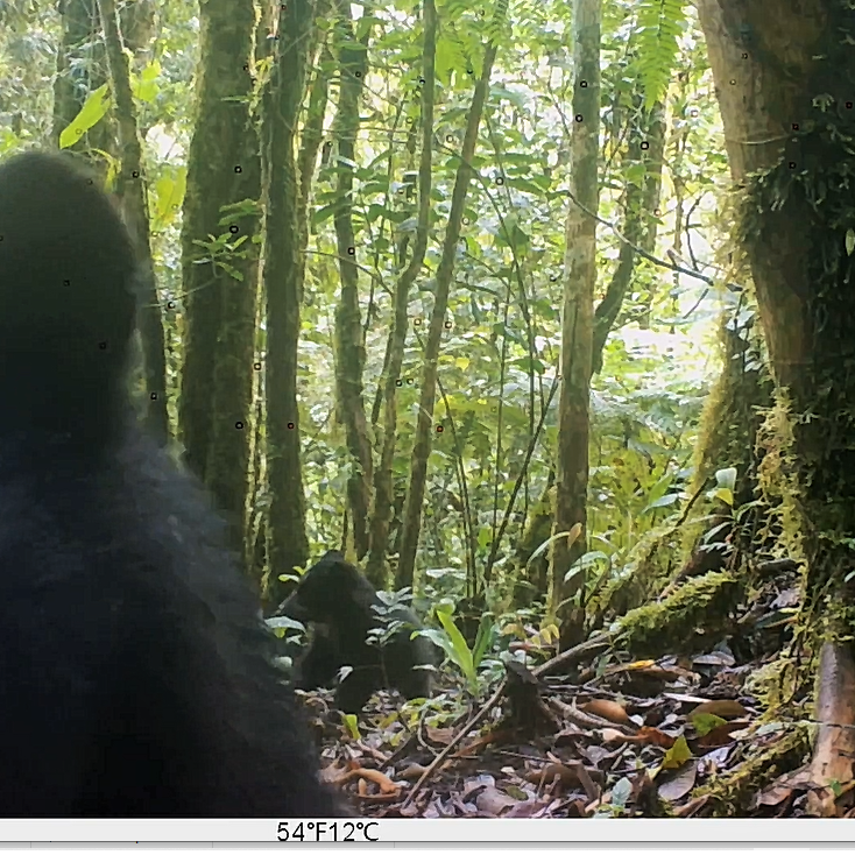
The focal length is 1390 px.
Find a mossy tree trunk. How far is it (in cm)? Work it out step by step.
Position in the image: (442, 323)
Endpoints: (403, 585), (488, 47)
Span in the image = sqrt((488 - 403)**2 + (585 - 47)**2) = 545 px
Actual span ~ 159.8 cm
Depth = focal length * actual span / span in the image = 1390 * 159.8 / 545 = 407.6 cm
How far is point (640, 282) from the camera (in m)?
3.922
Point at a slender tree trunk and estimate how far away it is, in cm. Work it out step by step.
Position in the image: (352, 285)
Endpoints: (347, 5), (361, 557)
Span in the image = sqrt((361 - 347)**2 + (557 - 5)**2) = 552 px
Actual span ~ 163.4 cm
Depth = focal length * actual span / span in the image = 1390 * 163.4 / 552 = 411.5 cm
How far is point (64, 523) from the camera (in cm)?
284.2
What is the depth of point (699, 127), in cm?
384.7
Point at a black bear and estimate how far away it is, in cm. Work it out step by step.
Position in the image: (350, 634)
Endpoints: (302, 578), (408, 697)
Span in the image = sqrt((408 - 302)**2 + (697 - 578)**2) = 159 px
Actual span ~ 45.5 cm
Depth = focal length * actual span / span in the image = 1390 * 45.5 / 159 = 397.8 cm
